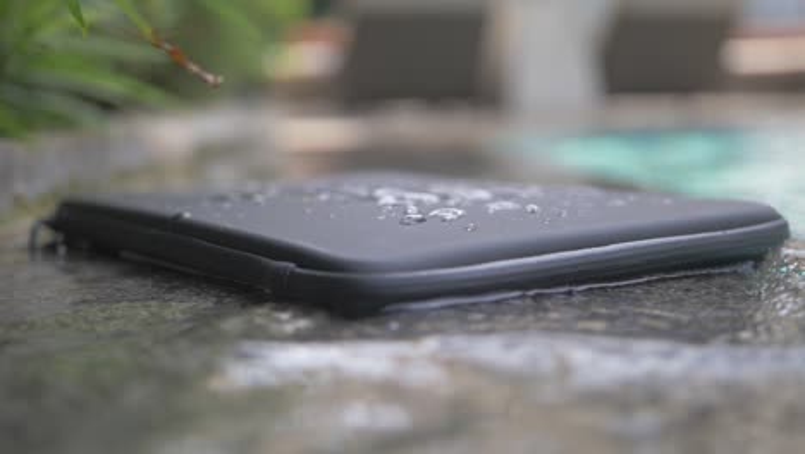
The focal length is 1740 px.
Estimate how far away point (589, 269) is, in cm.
84.5
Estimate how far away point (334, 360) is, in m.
0.722
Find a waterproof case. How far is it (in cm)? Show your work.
Position in the image: (417, 236)
Edge pixels: (50, 226), (783, 236)
Size in the image = √((783 - 50)² + (236 - 226)²) = 733 px
Real size ≈ 37.0 cm
Distance = focal length × real size / size in the image = 1740 × 37.0 / 733 = 87.8 cm
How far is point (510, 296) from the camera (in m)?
0.820
